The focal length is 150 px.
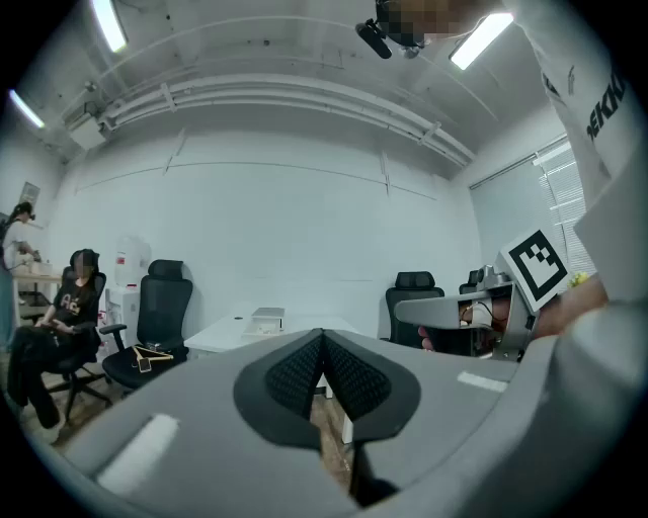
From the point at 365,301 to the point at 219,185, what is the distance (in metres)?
1.736

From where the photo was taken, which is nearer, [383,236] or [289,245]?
[289,245]

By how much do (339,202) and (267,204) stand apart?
0.670 meters

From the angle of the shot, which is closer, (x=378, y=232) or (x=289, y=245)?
(x=289, y=245)

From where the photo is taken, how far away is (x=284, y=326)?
2.815 ft

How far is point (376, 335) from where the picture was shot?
132.1 cm

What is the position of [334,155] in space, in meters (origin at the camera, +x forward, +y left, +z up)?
(1.517, -0.117, 1.127)

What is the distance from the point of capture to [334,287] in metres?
1.296

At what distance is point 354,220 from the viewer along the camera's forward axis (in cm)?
143.6

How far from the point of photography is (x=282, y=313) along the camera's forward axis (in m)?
0.942

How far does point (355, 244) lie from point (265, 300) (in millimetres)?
930

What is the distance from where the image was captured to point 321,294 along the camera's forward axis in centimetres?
126.1

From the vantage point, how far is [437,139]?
1.402m

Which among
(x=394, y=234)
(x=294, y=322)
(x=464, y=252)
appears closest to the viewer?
(x=294, y=322)

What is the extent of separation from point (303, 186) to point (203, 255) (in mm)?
1084

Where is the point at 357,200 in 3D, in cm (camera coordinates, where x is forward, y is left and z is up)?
(147.9, -34.3, 56.5)

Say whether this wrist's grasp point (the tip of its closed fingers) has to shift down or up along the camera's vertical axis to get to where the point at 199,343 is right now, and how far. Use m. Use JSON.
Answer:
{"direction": "down", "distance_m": 0.347}

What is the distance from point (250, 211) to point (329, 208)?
71.2 cm

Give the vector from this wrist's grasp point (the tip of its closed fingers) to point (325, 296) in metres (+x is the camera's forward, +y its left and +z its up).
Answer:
(1.157, -0.004, -0.292)

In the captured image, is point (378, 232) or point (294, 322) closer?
point (294, 322)

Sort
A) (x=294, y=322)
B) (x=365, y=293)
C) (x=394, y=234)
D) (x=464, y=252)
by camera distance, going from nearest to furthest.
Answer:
(x=294, y=322) < (x=365, y=293) < (x=394, y=234) < (x=464, y=252)

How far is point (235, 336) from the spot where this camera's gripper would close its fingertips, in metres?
0.822

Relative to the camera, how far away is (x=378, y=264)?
142.6cm

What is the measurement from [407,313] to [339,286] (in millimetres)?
1165

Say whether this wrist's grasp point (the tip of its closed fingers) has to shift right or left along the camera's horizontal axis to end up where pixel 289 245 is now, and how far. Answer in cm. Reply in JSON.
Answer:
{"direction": "left", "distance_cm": 30.2}

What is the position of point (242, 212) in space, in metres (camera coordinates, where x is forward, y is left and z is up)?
(1.207, 0.707, 0.377)

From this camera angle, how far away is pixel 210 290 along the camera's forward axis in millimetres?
1061
